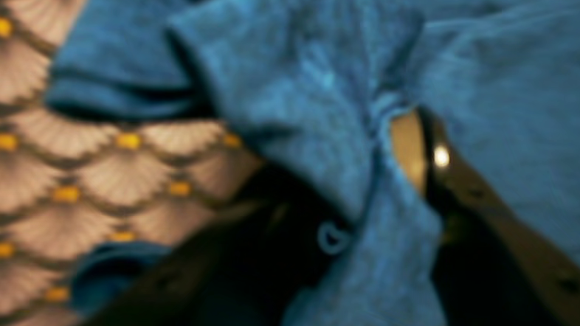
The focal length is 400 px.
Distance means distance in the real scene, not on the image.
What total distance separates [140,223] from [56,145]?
0.135ft

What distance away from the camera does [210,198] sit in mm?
175

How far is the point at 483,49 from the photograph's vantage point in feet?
0.550

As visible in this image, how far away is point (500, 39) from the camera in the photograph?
0.170 metres

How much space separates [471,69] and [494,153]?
4.4cm

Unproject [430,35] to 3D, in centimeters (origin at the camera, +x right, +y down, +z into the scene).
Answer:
(6.0, -5.5, 16.4)

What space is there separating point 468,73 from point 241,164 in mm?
106

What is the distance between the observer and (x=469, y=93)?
0.169 m

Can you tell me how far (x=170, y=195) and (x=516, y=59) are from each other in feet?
0.551

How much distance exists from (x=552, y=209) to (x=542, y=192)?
0.012 m

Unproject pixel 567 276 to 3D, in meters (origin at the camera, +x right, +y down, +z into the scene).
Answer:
(0.045, 0.019, 0.058)

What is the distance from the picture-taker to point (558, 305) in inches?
2.06

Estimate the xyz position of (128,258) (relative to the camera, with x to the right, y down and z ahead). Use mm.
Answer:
(-59, 36, 167)

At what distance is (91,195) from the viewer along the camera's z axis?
172mm

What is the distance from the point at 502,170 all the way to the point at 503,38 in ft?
0.209

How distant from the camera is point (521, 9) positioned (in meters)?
0.170

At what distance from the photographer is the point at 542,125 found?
0.610 ft

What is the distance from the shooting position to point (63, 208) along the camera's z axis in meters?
0.172
